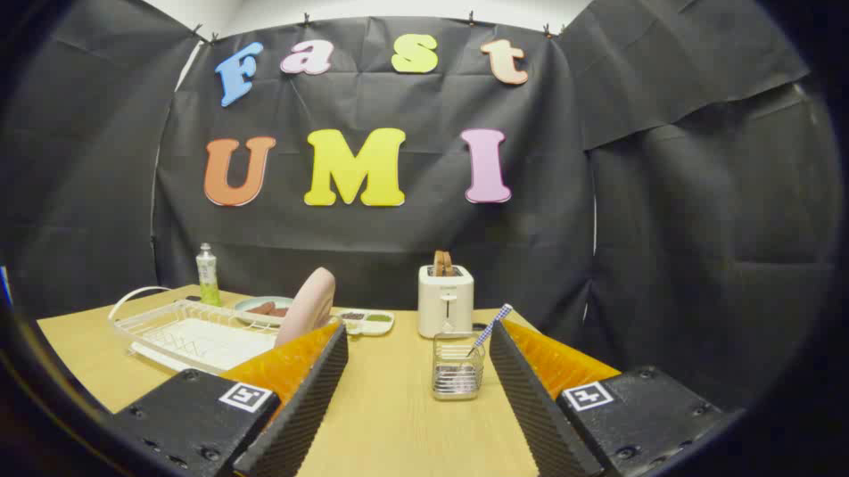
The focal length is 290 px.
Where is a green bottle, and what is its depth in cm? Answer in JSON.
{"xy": [205, 260], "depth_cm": 60.7}
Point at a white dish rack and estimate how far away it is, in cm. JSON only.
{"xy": [218, 336], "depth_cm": 42.5}
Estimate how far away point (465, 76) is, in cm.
104.1
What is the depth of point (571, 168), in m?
0.979
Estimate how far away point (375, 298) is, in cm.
90.9
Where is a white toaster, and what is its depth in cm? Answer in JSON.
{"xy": [443, 291], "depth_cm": 59.8}
